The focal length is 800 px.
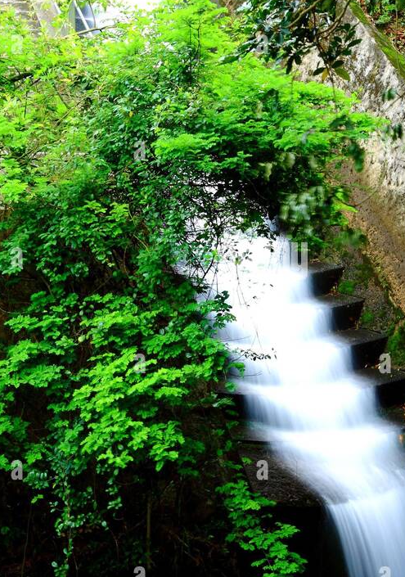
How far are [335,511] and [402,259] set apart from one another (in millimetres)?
3670

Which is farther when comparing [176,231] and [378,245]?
[378,245]

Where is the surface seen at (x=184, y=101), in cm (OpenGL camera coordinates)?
(-13, 136, -581)

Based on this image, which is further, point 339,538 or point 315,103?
point 339,538

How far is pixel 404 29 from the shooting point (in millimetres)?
11909

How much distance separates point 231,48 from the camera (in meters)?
6.05

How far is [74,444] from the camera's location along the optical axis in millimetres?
5550

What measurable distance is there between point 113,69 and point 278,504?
4041mm

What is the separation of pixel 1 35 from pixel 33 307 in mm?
2153

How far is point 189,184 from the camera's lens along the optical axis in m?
5.70

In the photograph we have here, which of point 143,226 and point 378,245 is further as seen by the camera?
point 378,245

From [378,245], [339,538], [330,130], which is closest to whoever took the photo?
[330,130]

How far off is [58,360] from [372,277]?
5.49 m

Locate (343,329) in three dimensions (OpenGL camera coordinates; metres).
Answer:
(1.79, -0.52, -10.02)

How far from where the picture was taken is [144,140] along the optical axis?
5845mm

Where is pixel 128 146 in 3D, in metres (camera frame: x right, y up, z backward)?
(-0.54, 1.03, -5.88)

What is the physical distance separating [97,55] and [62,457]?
126 inches

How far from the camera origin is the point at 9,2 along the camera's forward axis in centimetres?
1417

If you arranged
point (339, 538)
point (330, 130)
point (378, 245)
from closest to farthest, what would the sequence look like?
point (330, 130) → point (339, 538) → point (378, 245)

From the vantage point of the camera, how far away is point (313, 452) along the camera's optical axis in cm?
822

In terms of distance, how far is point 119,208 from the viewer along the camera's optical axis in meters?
5.73

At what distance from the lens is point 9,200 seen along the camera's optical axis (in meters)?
5.80

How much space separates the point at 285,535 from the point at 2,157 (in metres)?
3.47
